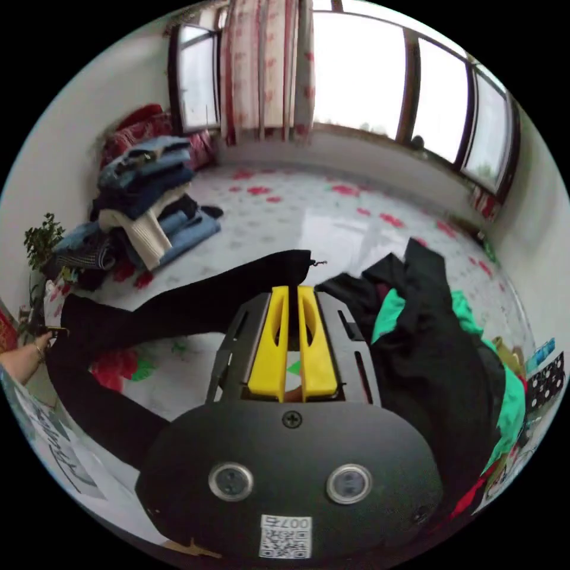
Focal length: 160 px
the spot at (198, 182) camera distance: 47.0 inches
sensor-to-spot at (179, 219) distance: 19.4 inches
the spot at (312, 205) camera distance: 33.0 inches
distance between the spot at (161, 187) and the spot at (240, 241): 13.8 inches
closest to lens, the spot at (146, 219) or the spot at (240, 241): the spot at (146, 219)
